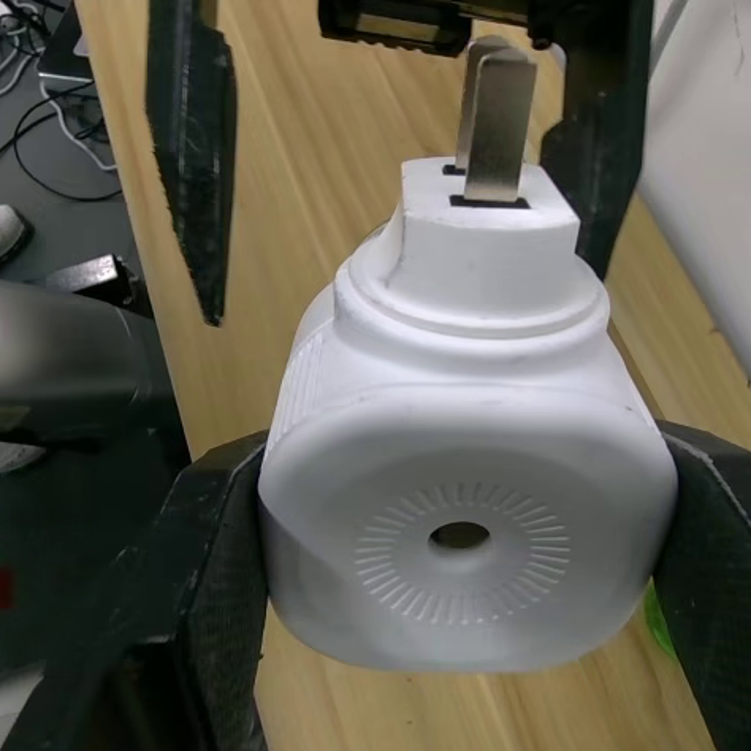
To pick up the small white rounded heater, how wide is it across?

Approximately 4.8 cm.

depth of the small white rounded heater

I'd estimate 7.6 cm.

